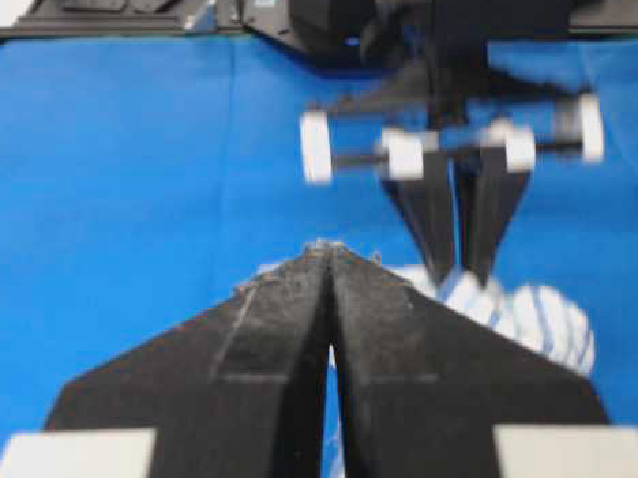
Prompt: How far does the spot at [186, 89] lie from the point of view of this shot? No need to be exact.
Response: 72 cm

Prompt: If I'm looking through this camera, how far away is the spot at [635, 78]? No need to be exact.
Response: 72 cm

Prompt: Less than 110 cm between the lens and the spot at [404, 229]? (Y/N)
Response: Y

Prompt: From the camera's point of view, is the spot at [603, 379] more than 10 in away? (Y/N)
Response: Y

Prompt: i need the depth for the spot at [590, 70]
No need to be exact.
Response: 73 cm

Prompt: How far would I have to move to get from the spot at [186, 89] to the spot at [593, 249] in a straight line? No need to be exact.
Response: 35 cm

